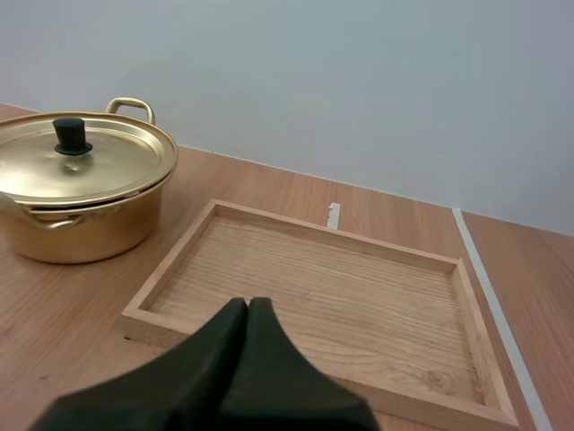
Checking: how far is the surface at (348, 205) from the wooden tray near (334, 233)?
0.105 m.
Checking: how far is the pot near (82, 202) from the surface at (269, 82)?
0.276 m.
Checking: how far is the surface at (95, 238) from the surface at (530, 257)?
0.459 m.
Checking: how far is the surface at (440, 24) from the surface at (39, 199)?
0.403 m.
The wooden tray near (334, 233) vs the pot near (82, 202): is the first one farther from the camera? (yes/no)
Yes.
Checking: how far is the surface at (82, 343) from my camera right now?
0.235 m.
